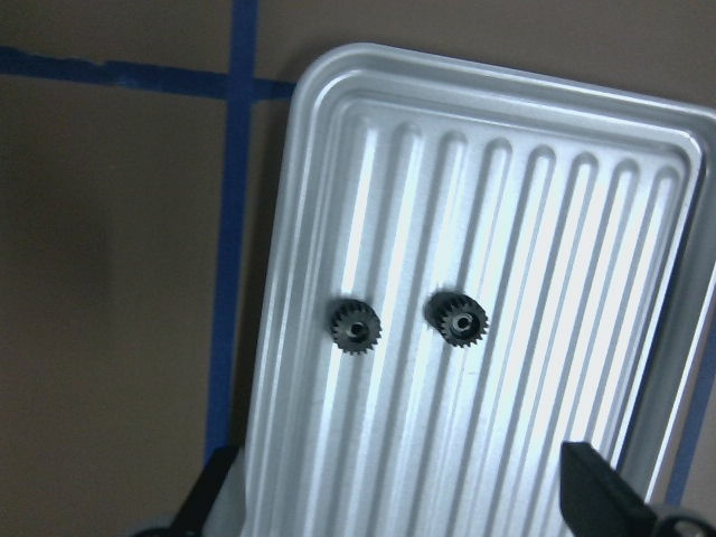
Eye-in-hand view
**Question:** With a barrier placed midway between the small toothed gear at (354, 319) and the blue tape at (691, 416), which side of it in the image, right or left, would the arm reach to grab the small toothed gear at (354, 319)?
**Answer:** left

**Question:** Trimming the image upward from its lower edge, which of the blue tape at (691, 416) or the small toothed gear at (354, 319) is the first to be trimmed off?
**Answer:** the blue tape

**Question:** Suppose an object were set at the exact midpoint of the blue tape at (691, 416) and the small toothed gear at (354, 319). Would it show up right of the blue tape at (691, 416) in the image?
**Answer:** no

